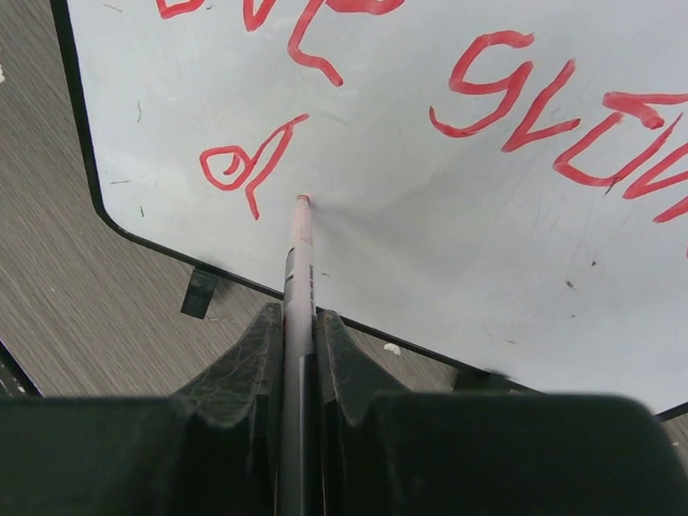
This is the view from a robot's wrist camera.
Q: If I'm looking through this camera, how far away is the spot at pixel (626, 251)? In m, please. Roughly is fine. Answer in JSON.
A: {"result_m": 0.17}
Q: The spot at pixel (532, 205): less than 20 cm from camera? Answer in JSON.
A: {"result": true}
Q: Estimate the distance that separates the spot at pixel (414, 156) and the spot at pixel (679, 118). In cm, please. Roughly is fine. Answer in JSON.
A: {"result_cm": 7}
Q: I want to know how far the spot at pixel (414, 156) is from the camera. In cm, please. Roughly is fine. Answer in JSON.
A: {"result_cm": 16}
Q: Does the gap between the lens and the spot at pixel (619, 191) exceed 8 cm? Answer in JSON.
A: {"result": true}
